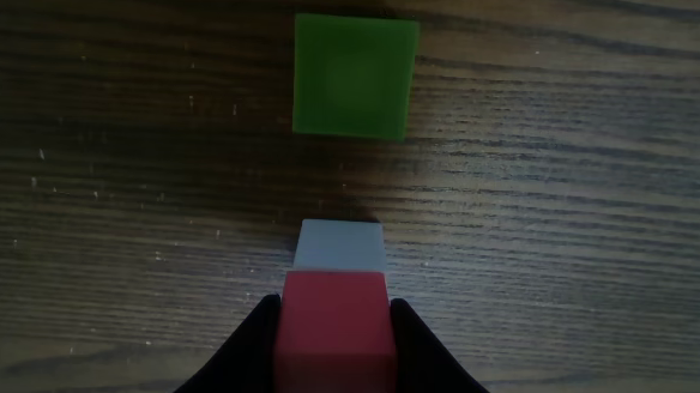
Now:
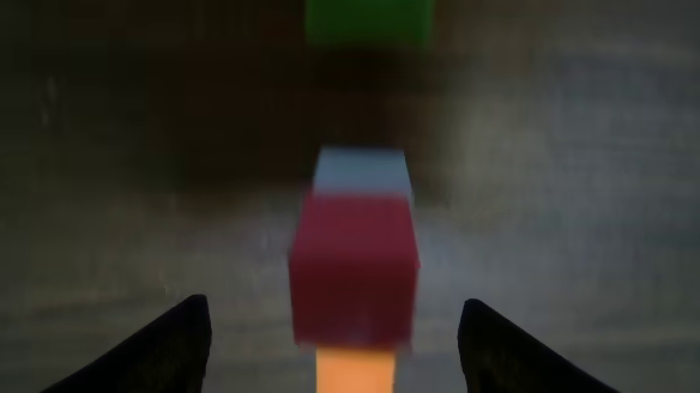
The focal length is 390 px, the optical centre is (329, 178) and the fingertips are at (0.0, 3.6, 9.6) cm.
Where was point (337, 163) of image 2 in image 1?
[318, 236]
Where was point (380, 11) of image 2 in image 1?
[360, 118]
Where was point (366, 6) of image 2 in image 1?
[347, 114]
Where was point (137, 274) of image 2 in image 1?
[118, 329]
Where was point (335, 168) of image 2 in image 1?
[315, 242]
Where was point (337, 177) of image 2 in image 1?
[318, 254]
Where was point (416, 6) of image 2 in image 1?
[392, 115]
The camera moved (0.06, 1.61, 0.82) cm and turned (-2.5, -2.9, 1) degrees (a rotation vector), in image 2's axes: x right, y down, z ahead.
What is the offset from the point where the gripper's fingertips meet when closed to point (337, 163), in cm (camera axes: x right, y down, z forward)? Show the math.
Match in image 1: (318, 236)
Lens distortion: small
Corrected for the turn = (318, 236) rotated by (2.5, 2.9, -1) degrees = (339, 219)
Shift in y = 219 − 163 = 56 px
Pixels from centre = 219 − 178 = 41 px
Depth = (focal length × move down − pixels from centre × move ahead) ÷ shift = (390 × 1.61 − 41 × 0.82) ÷ 56 = (627.9 − 33.62) ÷ 56 = 594.28 ÷ 56 = 10.6 cm
Right of the camera = (x − centre x) × depth ÷ focal length = (337 − 329) × 10.6 ÷ 390 = 0.2 cm
Down from the camera = (y − centre y) × depth ÷ focal length = (163 − 178) × 10.6 ÷ 390 = -0.4 cm
Offset = (right, down, depth) − fingertips = (0.2, -0.4, 10.6) − (0.0, 3.6, 9.6) = (0.2, -4.0, 1.0) cm
Would closing now pinch that exact spot? no
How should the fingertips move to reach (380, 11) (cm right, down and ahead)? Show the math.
Match in image 1: (360, 118)
Lens distortion: small
Corrected for the turn = (360, 118) rotated by (2.5, 2.9, -1) degrees = (379, 99)
Shift in y = 99 − 11 = 88 px
Pixels from centre = 99 − 178 = -79 px
Depth = (focal length × move down − pixels from centre × move ahead) ÷ shift = (390 × 1.61 − (-79) × 0.82) ÷ 88 = (627.9 − (-64.78)) ÷ 88 = 692.68 ÷ 88 = 7.9 cm
Right of the camera = (x − centre x) × depth ÷ focal length = (380 − 329) × 7.9 ÷ 390 = 1.0 cm
Down from the camera = (y − centre y) × depth ÷ focal length = (11 − 178) × 7.9 ÷ 390 = -3.4 cm
Offset = (right, down, depth) − fingertips = (1.0, -3.4, 7.9) − (0.0, 3.6, 9.6) = (1.0, -7.0, -1.7) cm
Would closing now pinch that exact spot? no
